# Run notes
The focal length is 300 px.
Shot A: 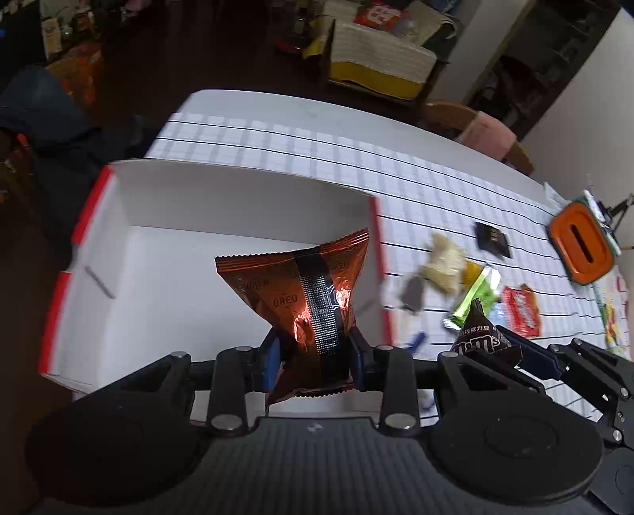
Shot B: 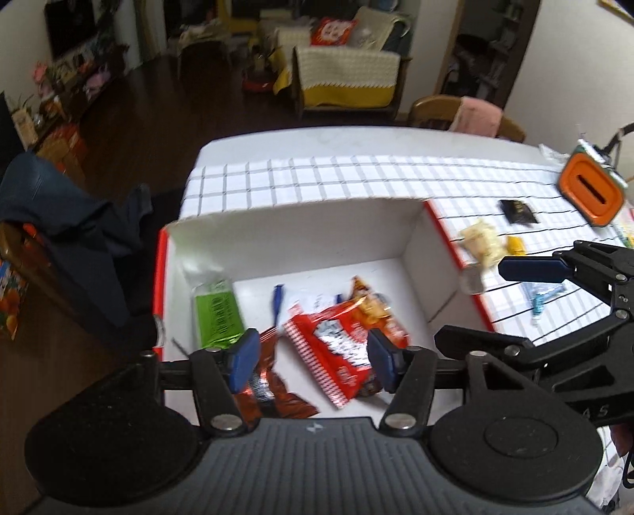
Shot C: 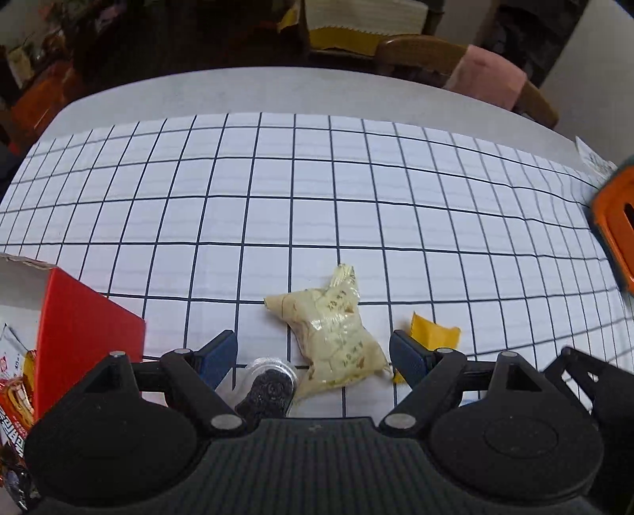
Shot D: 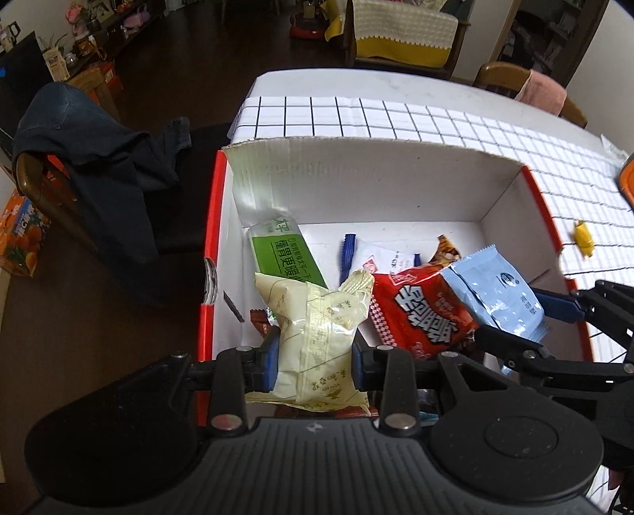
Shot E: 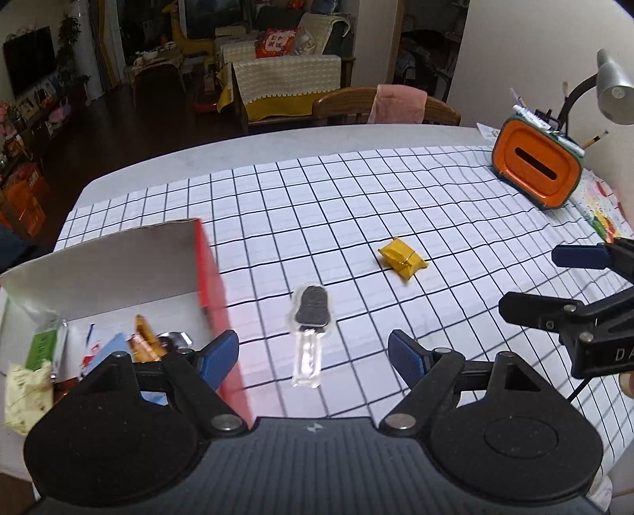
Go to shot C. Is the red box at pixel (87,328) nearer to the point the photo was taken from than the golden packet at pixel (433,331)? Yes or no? Yes
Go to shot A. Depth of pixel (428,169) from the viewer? 51.8 cm
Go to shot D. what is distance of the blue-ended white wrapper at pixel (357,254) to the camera 26.8 cm
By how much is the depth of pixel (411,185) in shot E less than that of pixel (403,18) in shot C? 70.3 cm
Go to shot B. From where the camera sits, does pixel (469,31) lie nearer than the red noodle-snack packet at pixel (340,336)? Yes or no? No
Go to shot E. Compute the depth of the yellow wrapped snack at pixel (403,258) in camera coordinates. 33.9 cm
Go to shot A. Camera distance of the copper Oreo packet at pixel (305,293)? 13.9 cm
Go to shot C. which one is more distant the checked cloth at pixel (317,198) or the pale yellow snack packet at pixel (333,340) The checked cloth
